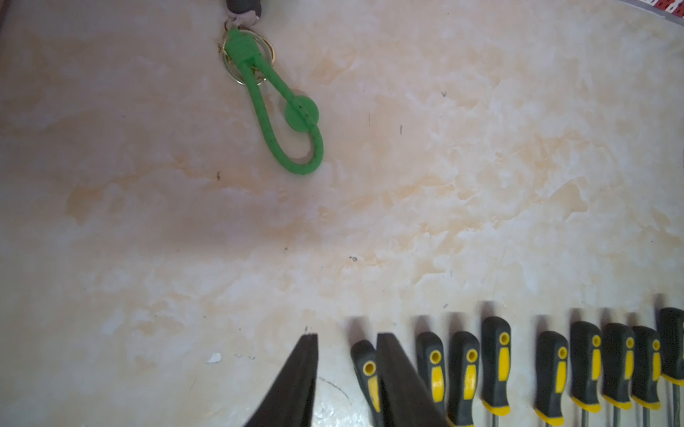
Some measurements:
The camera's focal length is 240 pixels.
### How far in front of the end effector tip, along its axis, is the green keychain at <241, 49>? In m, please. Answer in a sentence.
The gripper's remaining advance to be level with the green keychain at <241, 49> is 0.109 meters.

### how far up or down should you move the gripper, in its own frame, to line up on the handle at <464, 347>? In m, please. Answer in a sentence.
For the arm to point straight at the handle at <464, 347>, its up/down shift in the tool frame is 0.064 meters down.

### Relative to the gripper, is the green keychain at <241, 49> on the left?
yes

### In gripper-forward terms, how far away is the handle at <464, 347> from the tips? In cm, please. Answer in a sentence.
For the fingertips to be even with the handle at <464, 347>, the arm must advance 4.4 centimeters.

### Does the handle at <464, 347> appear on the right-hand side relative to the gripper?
yes

